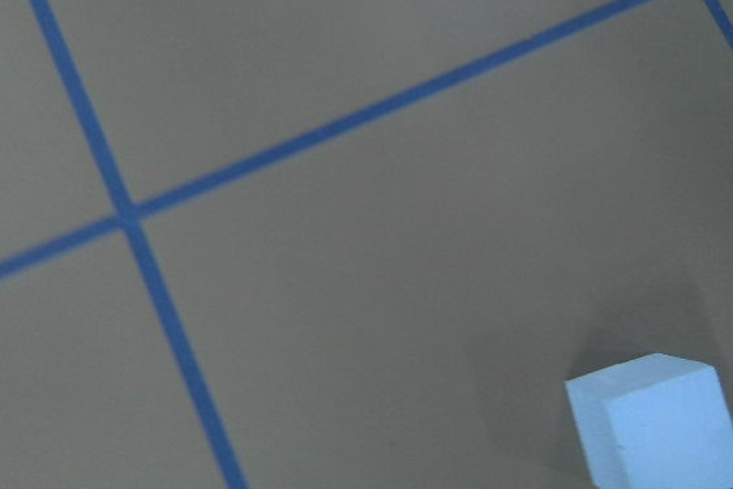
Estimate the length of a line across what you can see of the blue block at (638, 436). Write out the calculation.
True size ~ 8.2 cm
Edge pixels: (584, 453), (726, 411)
Apparent size = sqrt((726 - 584)**2 + (453 - 411)**2) = 148 px
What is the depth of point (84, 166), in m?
0.362
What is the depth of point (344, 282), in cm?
36.5
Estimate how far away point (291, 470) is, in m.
0.343
